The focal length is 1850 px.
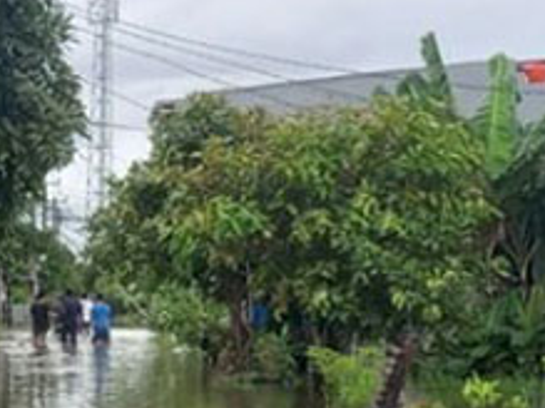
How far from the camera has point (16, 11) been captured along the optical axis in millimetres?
22659

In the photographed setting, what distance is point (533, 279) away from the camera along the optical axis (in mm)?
27042

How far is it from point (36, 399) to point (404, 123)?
5880 mm

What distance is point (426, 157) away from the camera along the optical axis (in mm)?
23531

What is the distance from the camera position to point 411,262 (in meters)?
23.6

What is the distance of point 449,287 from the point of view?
23.5 m

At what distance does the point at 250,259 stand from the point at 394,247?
2625 millimetres

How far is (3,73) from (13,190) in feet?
4.75

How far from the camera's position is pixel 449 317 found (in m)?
23.7

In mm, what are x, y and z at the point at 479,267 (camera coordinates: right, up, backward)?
(2612, -821, -24247)

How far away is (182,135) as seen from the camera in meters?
29.5

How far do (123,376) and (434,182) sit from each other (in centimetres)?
888

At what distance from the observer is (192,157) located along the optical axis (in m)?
28.9

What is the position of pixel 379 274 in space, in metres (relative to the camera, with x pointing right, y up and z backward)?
(1.34, -0.90, -23.82)

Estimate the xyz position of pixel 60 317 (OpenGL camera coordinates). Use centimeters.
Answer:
(-522, -280, -4567)

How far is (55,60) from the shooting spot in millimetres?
23277
